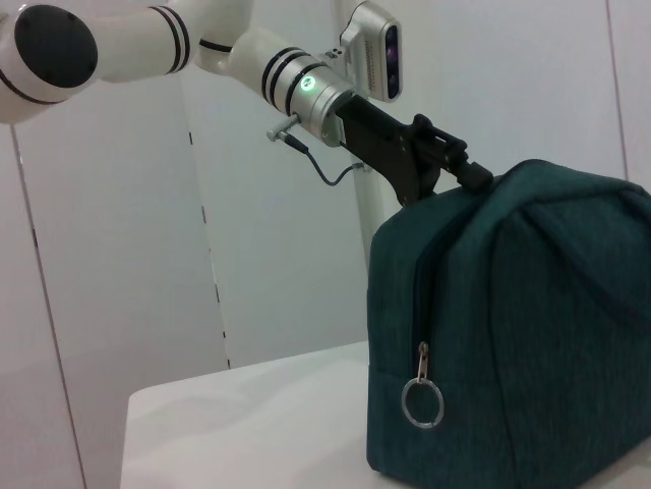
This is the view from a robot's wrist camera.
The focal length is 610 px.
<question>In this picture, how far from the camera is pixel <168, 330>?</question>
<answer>1.26 m.</answer>
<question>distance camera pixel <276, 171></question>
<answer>1.24 m.</answer>
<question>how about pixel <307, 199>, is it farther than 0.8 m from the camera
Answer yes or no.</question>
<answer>Yes.</answer>
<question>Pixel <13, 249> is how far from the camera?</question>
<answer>1.19 m.</answer>
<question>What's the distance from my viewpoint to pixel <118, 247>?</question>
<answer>1.23 m.</answer>
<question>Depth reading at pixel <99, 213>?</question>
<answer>1.21 m.</answer>
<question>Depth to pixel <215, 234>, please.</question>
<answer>1.25 m.</answer>
